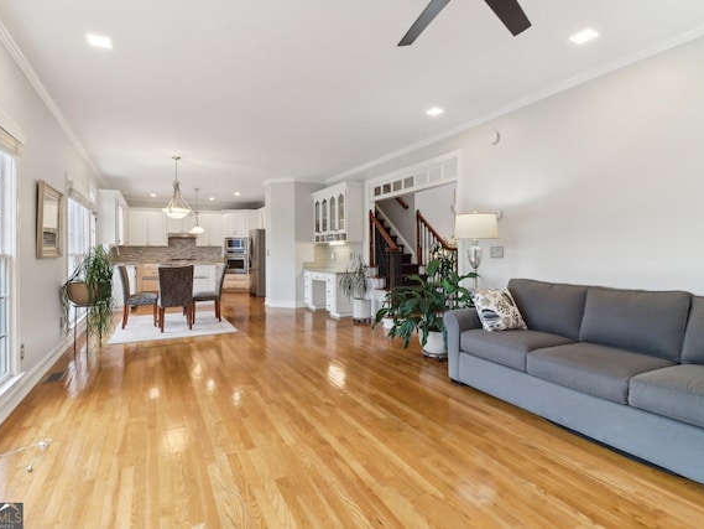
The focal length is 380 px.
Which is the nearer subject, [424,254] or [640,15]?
[640,15]

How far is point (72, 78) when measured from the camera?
3.29 meters

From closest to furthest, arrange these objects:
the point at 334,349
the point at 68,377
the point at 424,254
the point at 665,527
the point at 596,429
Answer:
the point at 665,527
the point at 596,429
the point at 68,377
the point at 334,349
the point at 424,254

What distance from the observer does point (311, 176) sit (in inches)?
304

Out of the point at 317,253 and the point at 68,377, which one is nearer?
the point at 68,377

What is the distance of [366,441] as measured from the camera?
2.37 metres

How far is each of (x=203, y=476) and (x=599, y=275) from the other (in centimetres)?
340

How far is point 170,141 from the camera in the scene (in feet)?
17.0

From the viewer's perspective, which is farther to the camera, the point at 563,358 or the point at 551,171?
the point at 551,171

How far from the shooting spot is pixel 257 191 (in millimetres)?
9384

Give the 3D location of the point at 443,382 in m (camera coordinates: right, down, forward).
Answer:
(0.82, 1.06, 3.48)

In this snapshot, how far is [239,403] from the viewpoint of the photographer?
115 inches

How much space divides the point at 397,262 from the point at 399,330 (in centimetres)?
208

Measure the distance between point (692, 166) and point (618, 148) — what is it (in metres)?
0.54

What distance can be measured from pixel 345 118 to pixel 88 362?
389 centimetres

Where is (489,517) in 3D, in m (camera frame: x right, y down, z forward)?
(0.60, 1.11, 1.71)

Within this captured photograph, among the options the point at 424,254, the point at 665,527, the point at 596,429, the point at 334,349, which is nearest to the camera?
the point at 665,527

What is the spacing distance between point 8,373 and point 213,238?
8.31 m

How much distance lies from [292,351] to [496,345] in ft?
7.80

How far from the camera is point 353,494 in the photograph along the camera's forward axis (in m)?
1.84

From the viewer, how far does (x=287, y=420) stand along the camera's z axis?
8.67 feet

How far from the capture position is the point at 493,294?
11.3 feet

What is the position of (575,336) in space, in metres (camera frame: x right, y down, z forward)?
(1.79, 0.58, 3.13)
